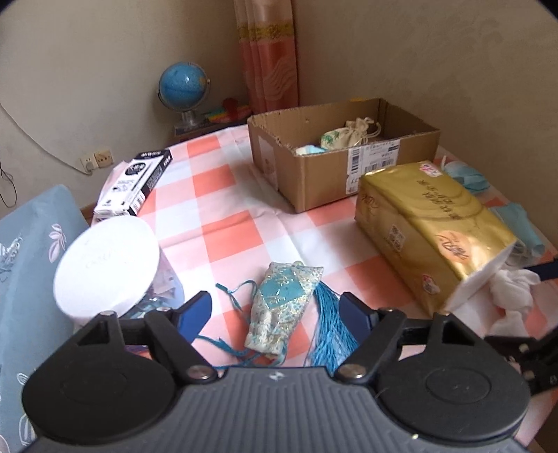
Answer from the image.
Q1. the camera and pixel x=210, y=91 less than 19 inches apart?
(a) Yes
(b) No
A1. b

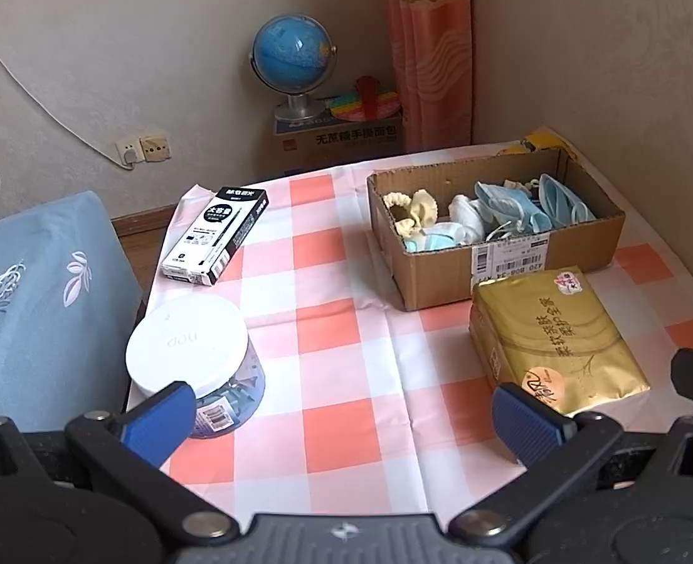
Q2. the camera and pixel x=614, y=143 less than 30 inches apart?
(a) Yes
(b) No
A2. a

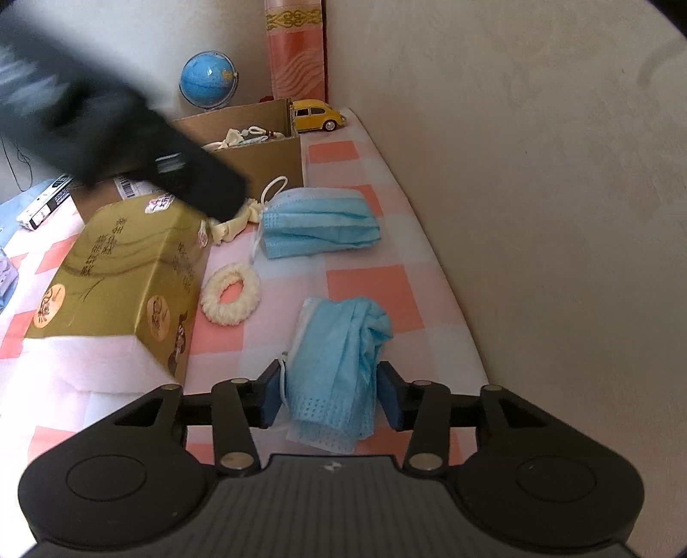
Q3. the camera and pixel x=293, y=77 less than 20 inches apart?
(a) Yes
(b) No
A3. b

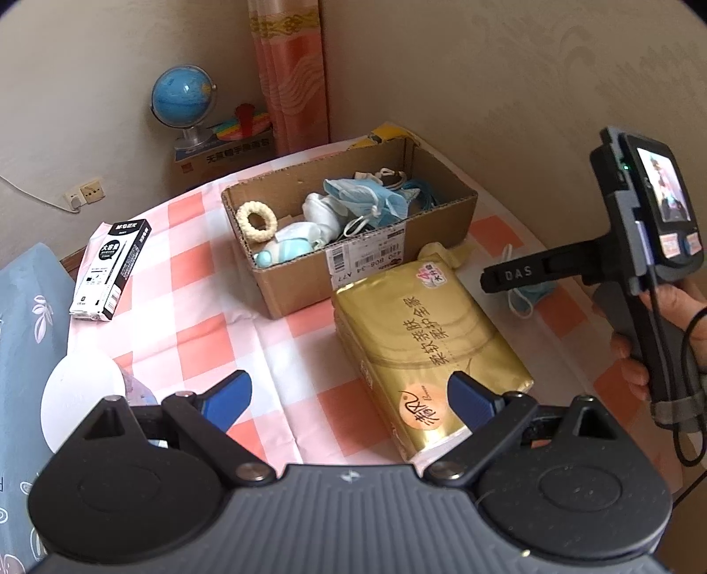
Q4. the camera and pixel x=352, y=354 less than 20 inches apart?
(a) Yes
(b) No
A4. a

